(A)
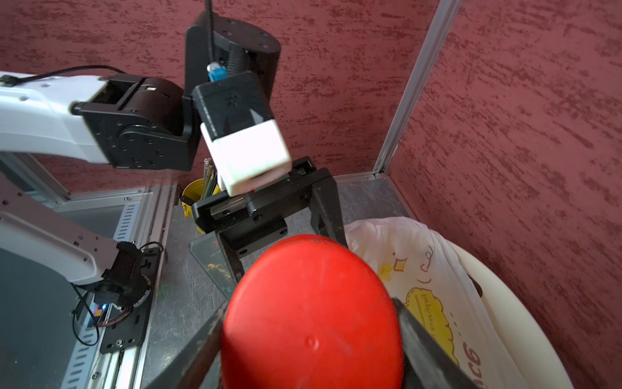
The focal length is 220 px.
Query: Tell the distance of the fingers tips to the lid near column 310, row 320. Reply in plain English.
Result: Estimated at 2.5 cm.
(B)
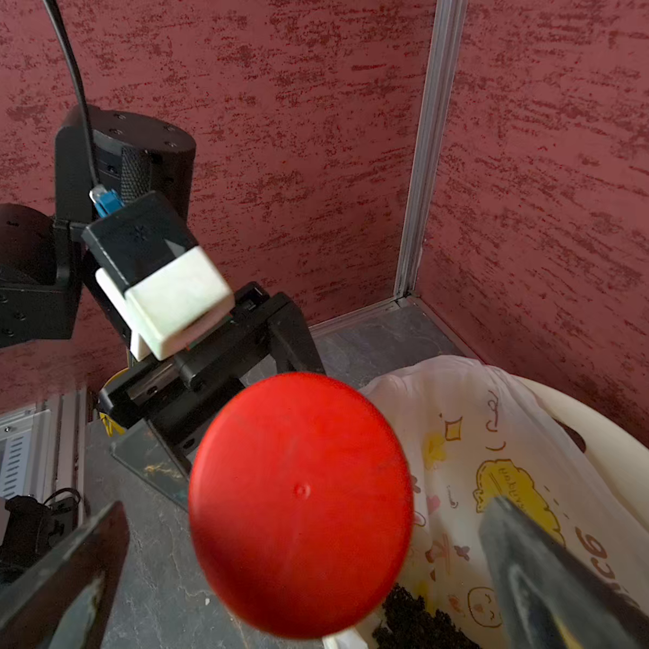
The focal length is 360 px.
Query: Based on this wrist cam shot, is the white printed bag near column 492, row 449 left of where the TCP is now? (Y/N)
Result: N.
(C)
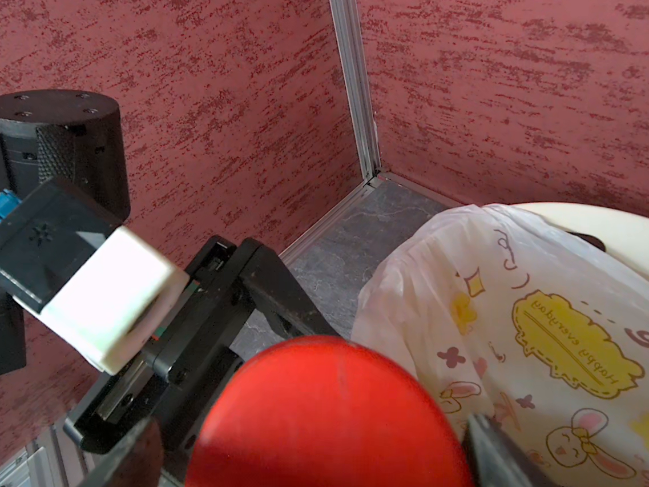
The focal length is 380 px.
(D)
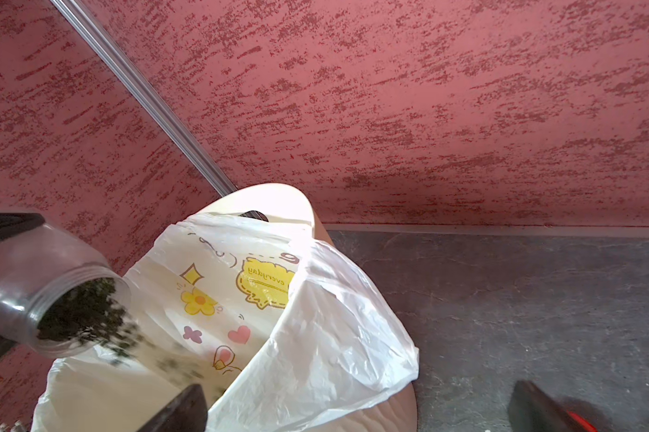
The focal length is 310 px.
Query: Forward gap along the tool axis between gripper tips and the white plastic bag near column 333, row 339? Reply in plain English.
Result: Around 8.4 cm forward.
